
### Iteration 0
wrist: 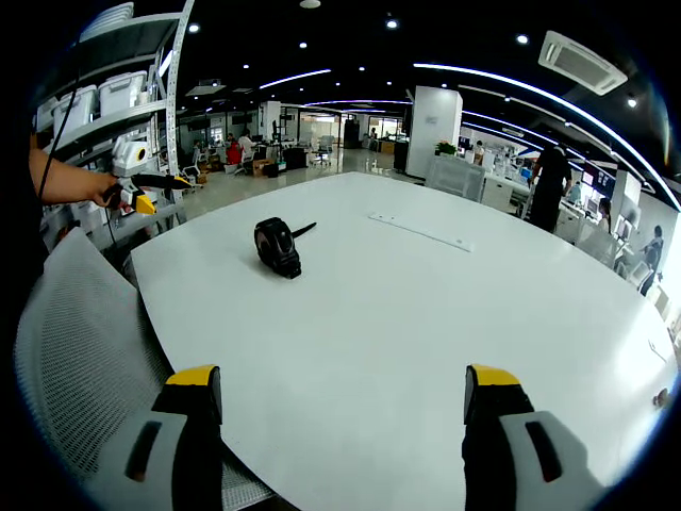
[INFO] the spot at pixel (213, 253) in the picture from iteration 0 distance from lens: 43.2 centimetres.

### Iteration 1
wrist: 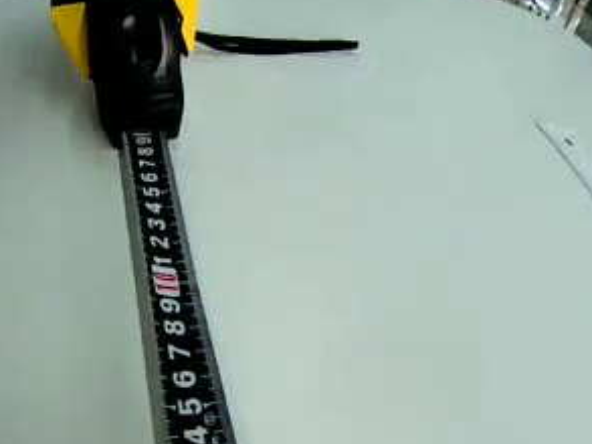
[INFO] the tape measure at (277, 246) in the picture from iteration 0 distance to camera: 35.7 centimetres.
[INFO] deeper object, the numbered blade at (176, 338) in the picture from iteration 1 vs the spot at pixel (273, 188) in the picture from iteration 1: The spot at pixel (273, 188) in the picture from iteration 1.

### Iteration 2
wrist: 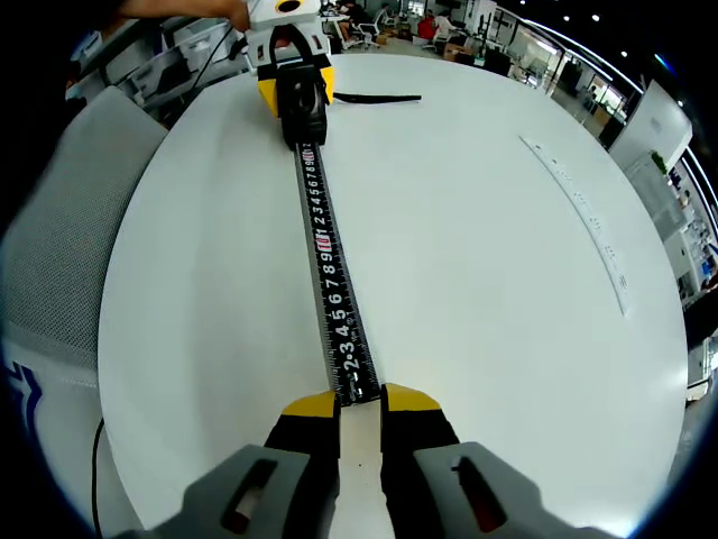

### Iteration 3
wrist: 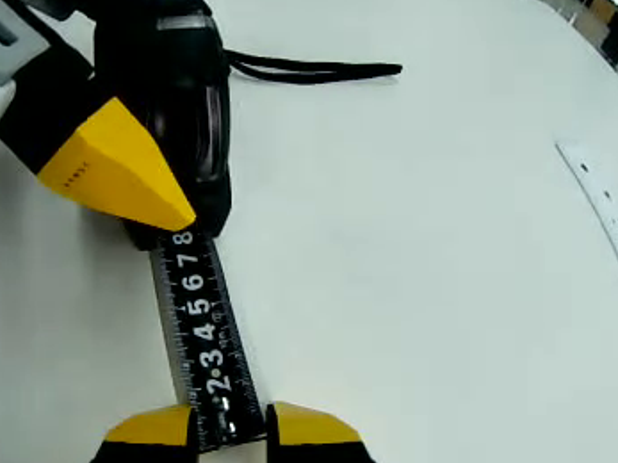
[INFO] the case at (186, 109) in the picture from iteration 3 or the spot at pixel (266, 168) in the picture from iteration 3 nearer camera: The case at (186, 109) in the picture from iteration 3.
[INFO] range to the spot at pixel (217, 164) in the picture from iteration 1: 21.3 centimetres.
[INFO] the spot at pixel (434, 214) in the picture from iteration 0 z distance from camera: 69.8 centimetres.
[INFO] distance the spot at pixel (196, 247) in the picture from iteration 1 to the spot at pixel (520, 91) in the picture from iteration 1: 36.2 centimetres.
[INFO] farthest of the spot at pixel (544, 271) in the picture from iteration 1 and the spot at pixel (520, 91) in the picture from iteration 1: The spot at pixel (520, 91) in the picture from iteration 1.
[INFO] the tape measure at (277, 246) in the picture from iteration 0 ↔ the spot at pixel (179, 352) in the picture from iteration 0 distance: 22.7 centimetres.
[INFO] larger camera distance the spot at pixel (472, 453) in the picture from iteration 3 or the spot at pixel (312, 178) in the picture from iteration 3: The spot at pixel (312, 178) in the picture from iteration 3.
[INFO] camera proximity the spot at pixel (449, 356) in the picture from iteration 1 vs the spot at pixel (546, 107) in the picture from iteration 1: The spot at pixel (449, 356) in the picture from iteration 1.
